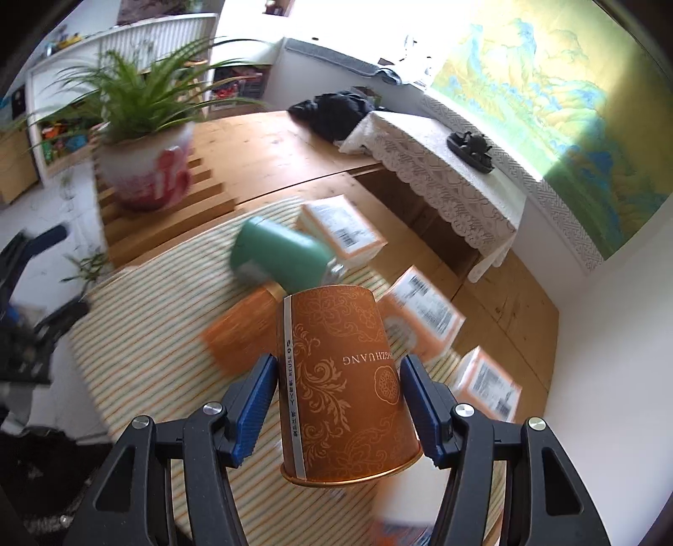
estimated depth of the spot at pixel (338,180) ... 41.2 inches
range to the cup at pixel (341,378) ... 3.9 inches
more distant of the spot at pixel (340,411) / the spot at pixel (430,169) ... the spot at pixel (430,169)
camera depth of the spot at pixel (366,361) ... 4.1 inches
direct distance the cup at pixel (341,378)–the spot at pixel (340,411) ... 0.5 inches
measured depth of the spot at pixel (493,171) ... 40.3 inches
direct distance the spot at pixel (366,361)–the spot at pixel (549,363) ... 56.0 inches
